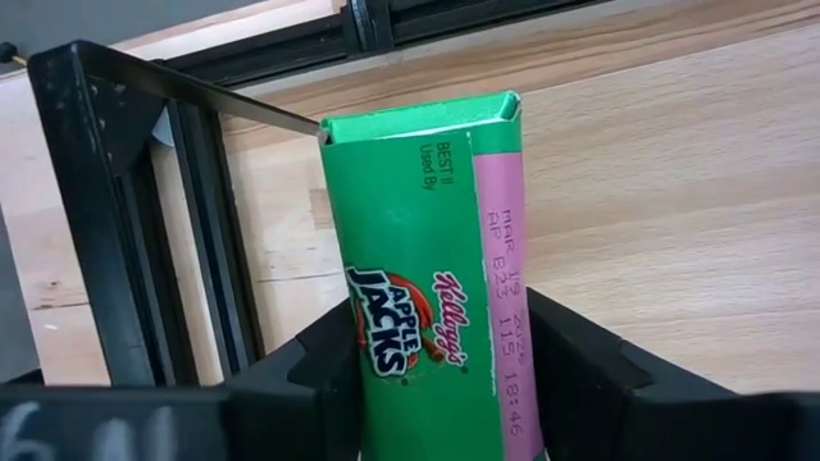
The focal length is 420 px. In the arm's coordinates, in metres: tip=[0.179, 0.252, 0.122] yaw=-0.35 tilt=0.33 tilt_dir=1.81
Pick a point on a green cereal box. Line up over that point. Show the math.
Green cereal box: pixel (423, 256)
Where the gripper would land: (451, 306)
Offset right in the image ≈ -0.001 m
Offset up in the image ≈ 0.019 m
Image right, in the arm's axes = (cos(yaw), sin(yaw)) = (cos(-0.35), sin(-0.35)) = (0.939, -0.343)
Image up, in the arm's axes = (-sin(yaw), cos(yaw)) = (0.343, 0.939)
Move = offset right × image right + offset up × image up = -0.001 × (0.939, -0.343) + 0.019 × (0.343, 0.939) = (0.006, 0.018) m
Target = tip + move = (0.179, 0.252) + (0.006, 0.018) = (0.185, 0.270) m
Distance to move = √(0.006² + 0.018²) = 0.019 m
Lined up to begin with (within 0.02 m)? 0.019 < 0.02, so yes
